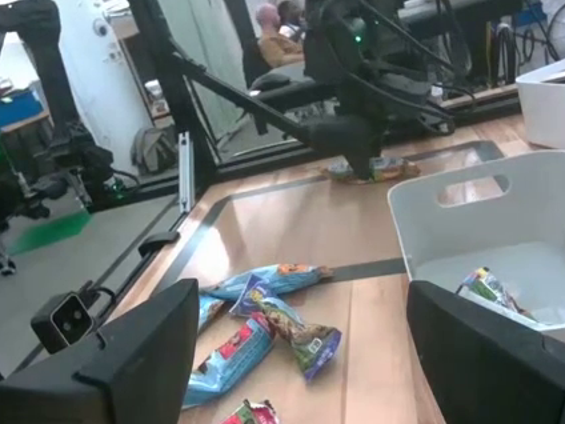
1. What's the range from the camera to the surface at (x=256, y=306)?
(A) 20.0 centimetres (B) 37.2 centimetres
(B) 37.2 centimetres
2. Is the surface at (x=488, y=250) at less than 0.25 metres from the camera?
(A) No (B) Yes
(A) No
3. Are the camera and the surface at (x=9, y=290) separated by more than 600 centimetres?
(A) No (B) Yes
(A) No
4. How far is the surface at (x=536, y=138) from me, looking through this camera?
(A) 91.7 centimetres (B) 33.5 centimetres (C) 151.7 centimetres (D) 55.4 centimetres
(D) 55.4 centimetres
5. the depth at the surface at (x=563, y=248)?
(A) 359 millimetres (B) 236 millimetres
(A) 359 millimetres
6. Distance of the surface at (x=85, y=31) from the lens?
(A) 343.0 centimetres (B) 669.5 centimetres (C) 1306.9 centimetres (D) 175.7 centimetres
(A) 343.0 centimetres
